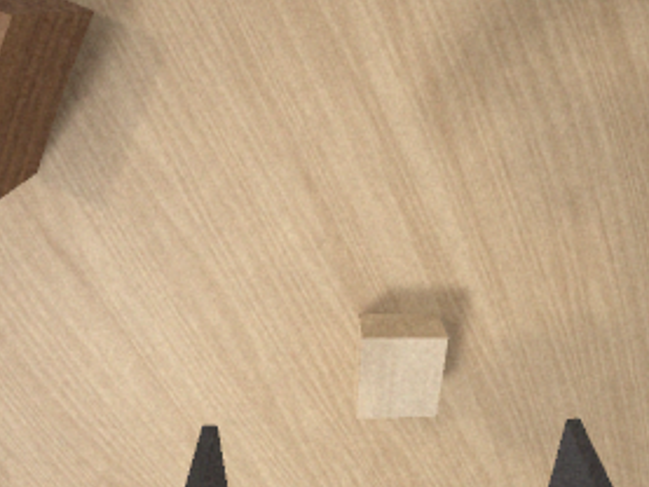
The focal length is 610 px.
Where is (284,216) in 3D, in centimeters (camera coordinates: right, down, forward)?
(-1.3, -0.9, 19.6)

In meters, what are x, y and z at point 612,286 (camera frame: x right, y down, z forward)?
(0.108, 0.015, 0.209)

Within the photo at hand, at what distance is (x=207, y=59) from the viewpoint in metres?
0.177

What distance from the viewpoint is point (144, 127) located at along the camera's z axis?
18.4cm

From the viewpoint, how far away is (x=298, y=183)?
19.2 centimetres

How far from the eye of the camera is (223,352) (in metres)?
0.215

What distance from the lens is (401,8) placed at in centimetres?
17.3

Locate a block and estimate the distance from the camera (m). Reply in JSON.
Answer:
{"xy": [399, 364], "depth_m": 0.198}

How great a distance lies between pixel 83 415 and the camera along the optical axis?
8.83 inches

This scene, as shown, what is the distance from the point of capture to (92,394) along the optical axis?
221 millimetres

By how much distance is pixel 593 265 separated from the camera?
206 millimetres
